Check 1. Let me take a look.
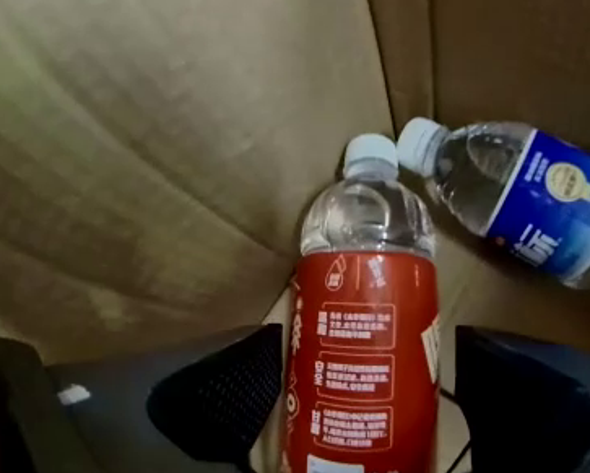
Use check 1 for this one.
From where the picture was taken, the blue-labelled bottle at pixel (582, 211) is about 5.0 cm away.
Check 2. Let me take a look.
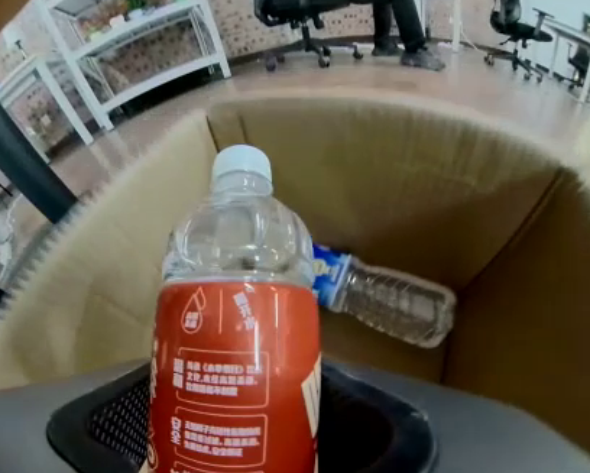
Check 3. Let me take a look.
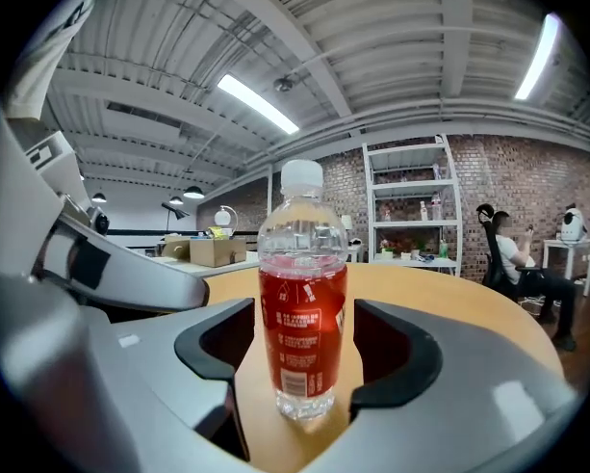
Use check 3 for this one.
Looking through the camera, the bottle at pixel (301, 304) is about 7.8 cm away.
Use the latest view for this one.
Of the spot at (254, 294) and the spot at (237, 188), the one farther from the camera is the spot at (237, 188).
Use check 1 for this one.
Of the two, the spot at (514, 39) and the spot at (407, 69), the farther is the spot at (407, 69).
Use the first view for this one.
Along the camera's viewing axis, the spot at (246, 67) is 8.1 cm out.
